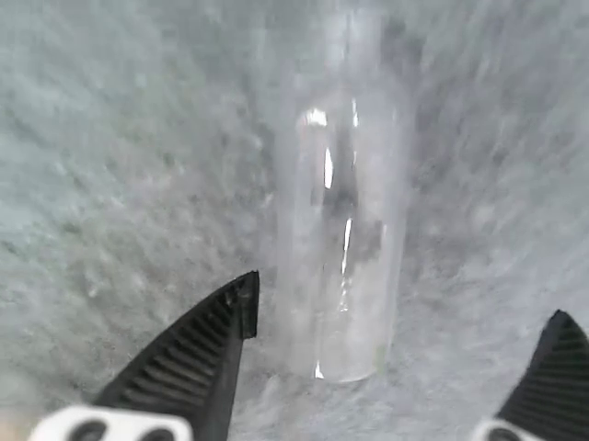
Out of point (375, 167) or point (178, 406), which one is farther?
point (375, 167)

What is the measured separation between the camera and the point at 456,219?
0.544 ft

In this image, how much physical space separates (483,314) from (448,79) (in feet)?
0.331

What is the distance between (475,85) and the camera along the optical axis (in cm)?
14.8

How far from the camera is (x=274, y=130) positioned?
0.149m

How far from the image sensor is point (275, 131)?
0.488ft

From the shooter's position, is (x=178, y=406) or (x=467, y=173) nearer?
(x=178, y=406)

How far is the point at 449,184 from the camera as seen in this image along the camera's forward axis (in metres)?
0.160

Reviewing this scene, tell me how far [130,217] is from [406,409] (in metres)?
0.150

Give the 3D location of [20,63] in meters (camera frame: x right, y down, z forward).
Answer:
(-0.088, -0.050, 0.136)

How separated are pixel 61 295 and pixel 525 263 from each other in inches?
7.41

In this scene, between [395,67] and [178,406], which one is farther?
[395,67]

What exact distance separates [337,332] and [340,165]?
0.073 meters

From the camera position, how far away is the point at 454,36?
14.2 centimetres

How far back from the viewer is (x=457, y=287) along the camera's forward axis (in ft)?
0.578

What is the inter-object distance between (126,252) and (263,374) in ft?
0.261

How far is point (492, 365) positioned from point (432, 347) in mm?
32

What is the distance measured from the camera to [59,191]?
15.0cm

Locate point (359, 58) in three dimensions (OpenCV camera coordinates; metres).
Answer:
(0.023, -0.054, 0.142)

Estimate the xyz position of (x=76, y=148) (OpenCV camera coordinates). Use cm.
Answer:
(-7.4, -2.4, 14.5)

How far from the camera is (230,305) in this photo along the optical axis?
0.366ft
